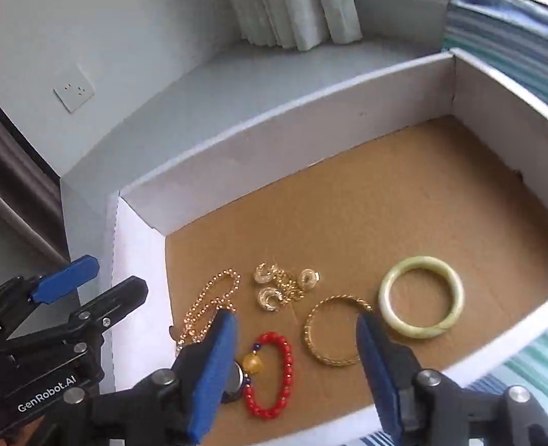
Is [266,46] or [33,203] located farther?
[266,46]

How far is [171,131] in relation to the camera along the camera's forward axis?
597mm

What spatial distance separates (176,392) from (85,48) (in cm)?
82.3

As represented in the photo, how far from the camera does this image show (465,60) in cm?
29.4

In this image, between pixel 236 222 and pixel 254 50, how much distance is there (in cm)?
55.9

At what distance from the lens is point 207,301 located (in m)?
0.33

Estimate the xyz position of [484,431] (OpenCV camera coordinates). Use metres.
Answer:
(0.056, 0.057, 0.057)

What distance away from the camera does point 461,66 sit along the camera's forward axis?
30.7 centimetres

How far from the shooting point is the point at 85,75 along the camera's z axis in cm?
62.1

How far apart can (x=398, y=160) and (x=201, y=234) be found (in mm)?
261

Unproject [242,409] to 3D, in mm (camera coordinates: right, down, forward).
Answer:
(-31, 170, 251)

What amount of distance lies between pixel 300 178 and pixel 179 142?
0.955ft

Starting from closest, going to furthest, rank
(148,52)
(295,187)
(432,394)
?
1. (432,394)
2. (295,187)
3. (148,52)

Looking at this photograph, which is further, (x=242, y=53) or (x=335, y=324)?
(x=242, y=53)

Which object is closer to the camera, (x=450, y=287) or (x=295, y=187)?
(x=450, y=287)

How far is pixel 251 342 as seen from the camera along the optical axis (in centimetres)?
28.7

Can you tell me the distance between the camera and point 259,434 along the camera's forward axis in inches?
9.16

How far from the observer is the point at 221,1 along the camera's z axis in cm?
70.6

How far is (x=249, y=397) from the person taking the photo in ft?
0.82

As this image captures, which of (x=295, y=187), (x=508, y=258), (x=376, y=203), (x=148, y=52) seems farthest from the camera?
(x=148, y=52)

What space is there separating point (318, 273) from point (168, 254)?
0.20 metres

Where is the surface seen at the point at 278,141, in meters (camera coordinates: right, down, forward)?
(0.005, -0.094, 0.354)

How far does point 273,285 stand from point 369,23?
0.60 meters
